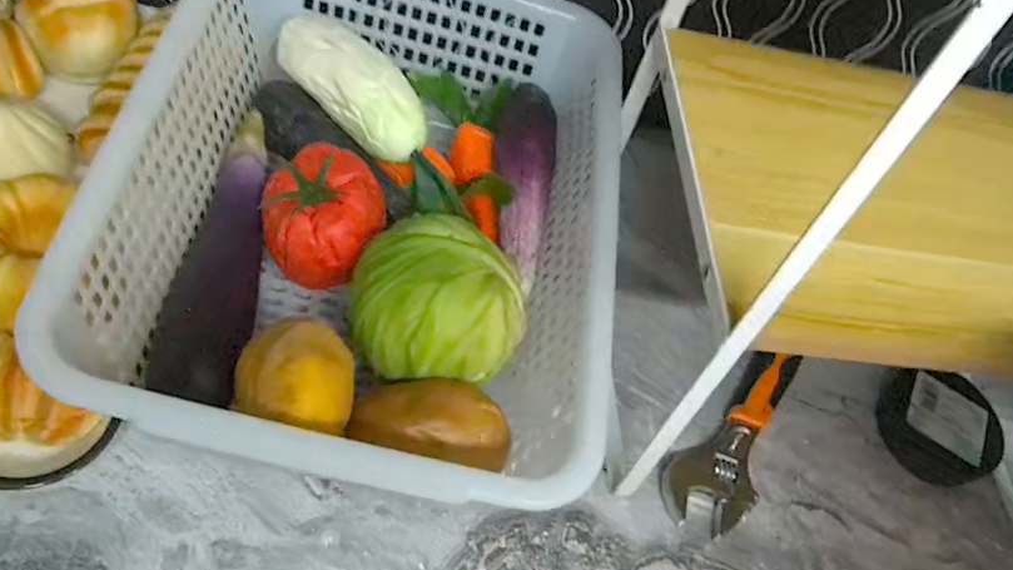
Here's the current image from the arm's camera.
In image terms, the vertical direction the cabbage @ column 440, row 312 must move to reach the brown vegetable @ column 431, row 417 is down.
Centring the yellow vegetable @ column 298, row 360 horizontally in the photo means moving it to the right.
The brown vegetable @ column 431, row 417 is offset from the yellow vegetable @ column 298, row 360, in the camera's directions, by 6.0cm to the right, 2.8cm down and 2.9cm forward.
